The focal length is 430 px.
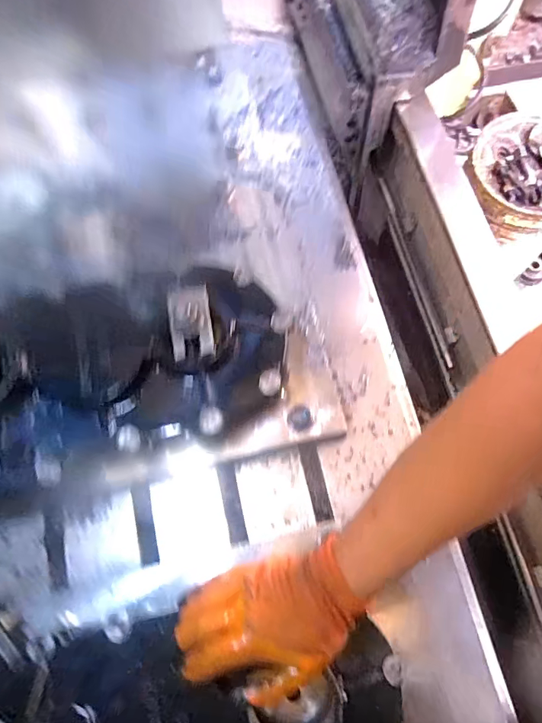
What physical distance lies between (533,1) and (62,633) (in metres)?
1.837

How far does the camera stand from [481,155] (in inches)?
44.14

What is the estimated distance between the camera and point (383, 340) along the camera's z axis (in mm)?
690

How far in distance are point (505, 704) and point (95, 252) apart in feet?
2.574

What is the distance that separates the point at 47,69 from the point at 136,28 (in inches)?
11.74

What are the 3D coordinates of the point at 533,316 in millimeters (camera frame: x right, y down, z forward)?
(873, -125, 1384)

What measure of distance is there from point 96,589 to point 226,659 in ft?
0.703

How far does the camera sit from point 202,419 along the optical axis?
18.85 inches

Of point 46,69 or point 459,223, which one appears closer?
point 459,223

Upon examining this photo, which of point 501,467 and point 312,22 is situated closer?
point 501,467

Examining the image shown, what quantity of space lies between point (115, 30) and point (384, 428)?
1.600m

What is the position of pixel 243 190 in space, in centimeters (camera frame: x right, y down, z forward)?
(-3.0, -21.5, 63.6)

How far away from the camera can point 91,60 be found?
62.83 inches

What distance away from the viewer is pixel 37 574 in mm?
454

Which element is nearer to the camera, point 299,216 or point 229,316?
point 229,316

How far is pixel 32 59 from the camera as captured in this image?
1538mm

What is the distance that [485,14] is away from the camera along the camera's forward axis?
952 mm

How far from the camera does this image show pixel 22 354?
1.561 ft

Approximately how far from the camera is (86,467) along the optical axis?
0.468 meters

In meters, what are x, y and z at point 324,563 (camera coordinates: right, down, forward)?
(0.046, 0.174, 0.335)

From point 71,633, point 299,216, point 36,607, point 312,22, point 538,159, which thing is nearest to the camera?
point 71,633

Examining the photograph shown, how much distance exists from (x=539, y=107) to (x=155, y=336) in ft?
7.235

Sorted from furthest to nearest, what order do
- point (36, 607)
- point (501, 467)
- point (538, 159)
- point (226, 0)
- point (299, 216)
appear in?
point (226, 0) > point (538, 159) > point (299, 216) > point (36, 607) > point (501, 467)
